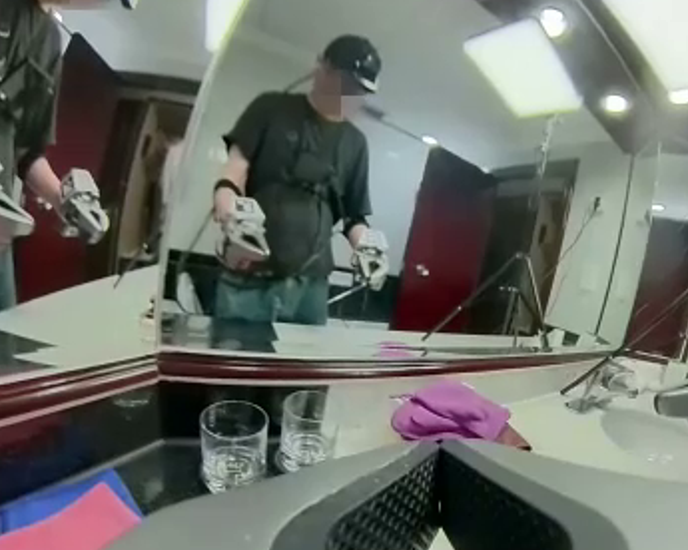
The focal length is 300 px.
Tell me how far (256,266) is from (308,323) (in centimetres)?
27.4

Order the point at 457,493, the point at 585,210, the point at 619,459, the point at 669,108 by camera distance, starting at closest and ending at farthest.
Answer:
the point at 457,493
the point at 619,459
the point at 669,108
the point at 585,210

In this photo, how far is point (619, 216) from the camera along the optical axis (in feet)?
3.729

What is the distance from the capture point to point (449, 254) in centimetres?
204.8

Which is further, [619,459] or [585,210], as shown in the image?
[585,210]

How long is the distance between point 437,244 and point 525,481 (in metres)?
2.049

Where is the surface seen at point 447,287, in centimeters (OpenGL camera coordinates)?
(74.7, -9.3, -208.6)

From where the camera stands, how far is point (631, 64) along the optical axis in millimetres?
599

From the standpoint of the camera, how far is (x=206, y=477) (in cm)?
31.4

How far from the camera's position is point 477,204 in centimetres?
207.3

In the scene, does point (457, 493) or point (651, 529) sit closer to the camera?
point (651, 529)

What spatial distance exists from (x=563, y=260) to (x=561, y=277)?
4.26 inches

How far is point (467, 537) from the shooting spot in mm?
70

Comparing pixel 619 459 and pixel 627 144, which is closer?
pixel 619 459

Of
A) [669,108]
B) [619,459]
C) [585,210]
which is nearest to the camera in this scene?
[619,459]

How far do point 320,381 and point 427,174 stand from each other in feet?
5.773

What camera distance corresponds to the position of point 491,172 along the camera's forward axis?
2085mm

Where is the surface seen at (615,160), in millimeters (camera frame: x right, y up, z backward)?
(1460, 691, -1169)

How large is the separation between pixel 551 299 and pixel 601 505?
5.830 feet

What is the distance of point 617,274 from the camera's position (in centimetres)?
112.6

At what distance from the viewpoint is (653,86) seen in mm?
635

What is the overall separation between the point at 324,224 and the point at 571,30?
3.575 ft

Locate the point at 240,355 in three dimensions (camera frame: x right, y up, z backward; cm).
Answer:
(-14.2, -10.6, -40.4)
